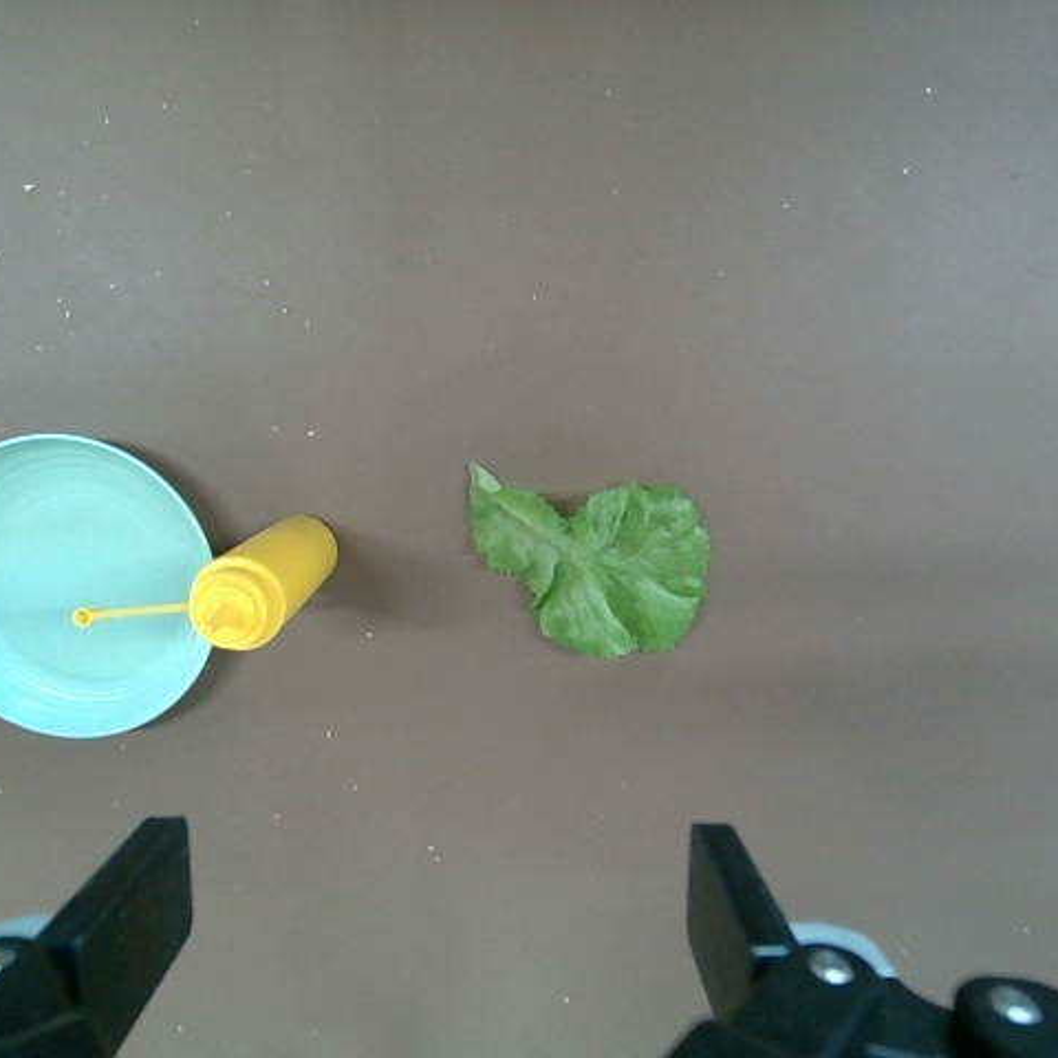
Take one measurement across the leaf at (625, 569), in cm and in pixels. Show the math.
True size ≈ 14.3 cm
Edges: (483, 554), (704, 578)
Apparent size = √((704 − 483)² + (578 − 554)²) = 222 px
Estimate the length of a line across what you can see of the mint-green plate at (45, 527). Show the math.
True size ≈ 19.7 cm
Edges: (56, 734), (63, 435)
Apparent size = √((63 − 56)² + (734 − 435)²) = 299 px
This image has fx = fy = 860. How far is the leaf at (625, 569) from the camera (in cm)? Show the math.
Distance = focal length × true size ÷ apparent size = 860 × 14.3 ÷ 222 = 55.4 cm
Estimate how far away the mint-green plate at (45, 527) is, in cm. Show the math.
Distance = focal length × true size ÷ apparent size = 860 × 19.7 ÷ 299 = 56.7 cm
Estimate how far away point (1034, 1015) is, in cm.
9.2
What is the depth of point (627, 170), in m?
0.510
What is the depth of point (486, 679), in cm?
56.8
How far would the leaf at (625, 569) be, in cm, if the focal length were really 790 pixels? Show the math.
Distance = focal length × true size ÷ apparent size = 790 × 14.3 ÷ 222 = 50.9 cm
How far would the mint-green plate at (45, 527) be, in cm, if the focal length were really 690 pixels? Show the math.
Distance = focal length × true size ÷ apparent size = 690 × 19.7 ÷ 299 = 45.5 cm
